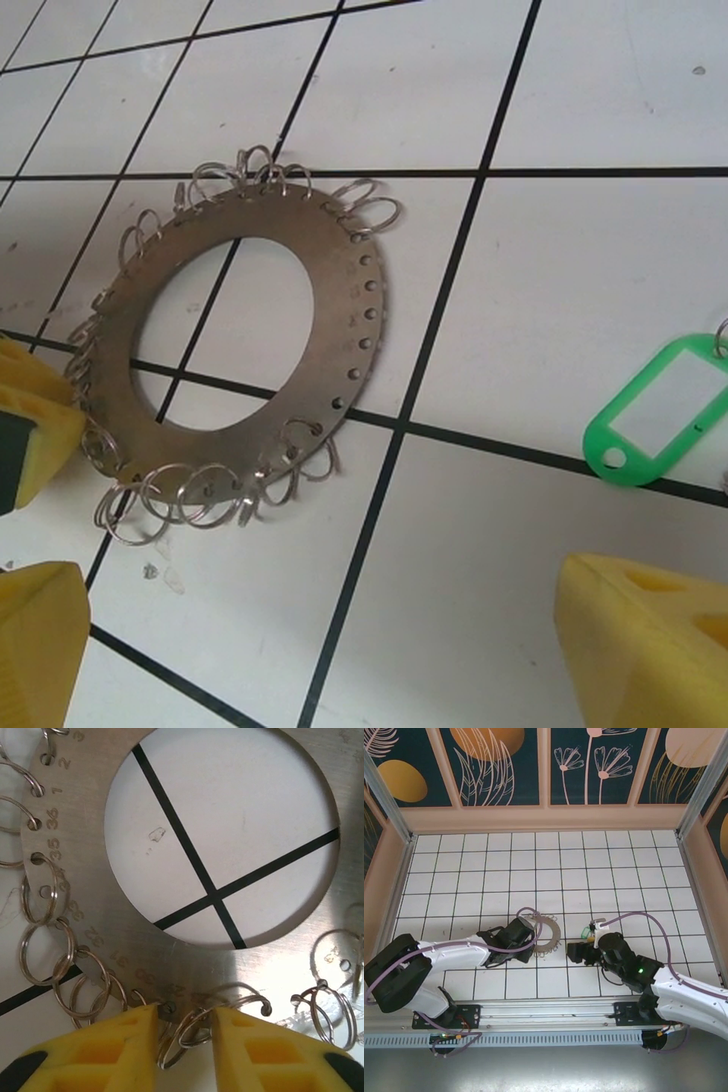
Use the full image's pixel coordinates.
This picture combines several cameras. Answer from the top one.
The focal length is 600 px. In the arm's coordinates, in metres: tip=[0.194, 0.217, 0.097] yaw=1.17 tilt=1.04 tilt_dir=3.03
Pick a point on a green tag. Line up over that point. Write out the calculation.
Green tag: pixel (663, 410)
Spot straight below the gripper: (459, 637)
Gap right in the image: about 0.063 m
Gap up in the image: about 0.053 m
Image right, in the arm's axes = (cos(yaw), sin(yaw)) = (cos(1.17), sin(1.17)) = (0.390, 0.921)
Image up, in the arm's axes = (-sin(yaw), cos(yaw)) = (-0.921, 0.390)
Move = gap right * image right + gap up * image up = 0.063 * (0.390, 0.921) + 0.053 * (-0.921, 0.390) = (-0.024, 0.079) m
Goal = tip + move = (0.194, 0.217) + (-0.024, 0.079) = (0.170, 0.296) m
Distance to move = sqrt((-0.024)^2 + 0.079^2) = 0.083 m
Already lined up (within 0.02 m)? 0.083 >= 0.02, so no
